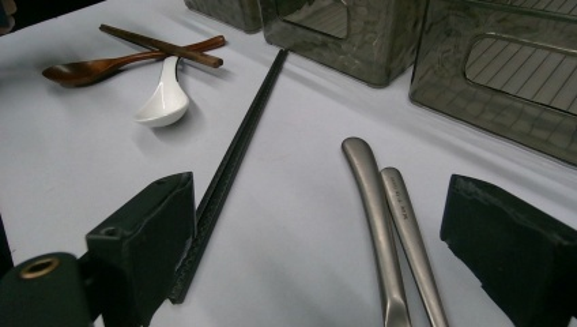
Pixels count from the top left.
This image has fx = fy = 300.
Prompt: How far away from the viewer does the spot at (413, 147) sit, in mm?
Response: 191 mm

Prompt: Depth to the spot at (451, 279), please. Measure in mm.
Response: 135 mm

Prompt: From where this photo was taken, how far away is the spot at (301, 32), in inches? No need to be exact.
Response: 10 in

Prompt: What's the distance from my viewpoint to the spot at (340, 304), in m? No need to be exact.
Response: 0.14 m

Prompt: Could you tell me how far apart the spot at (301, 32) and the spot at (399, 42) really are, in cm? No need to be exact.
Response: 9 cm

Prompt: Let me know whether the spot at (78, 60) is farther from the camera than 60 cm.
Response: No

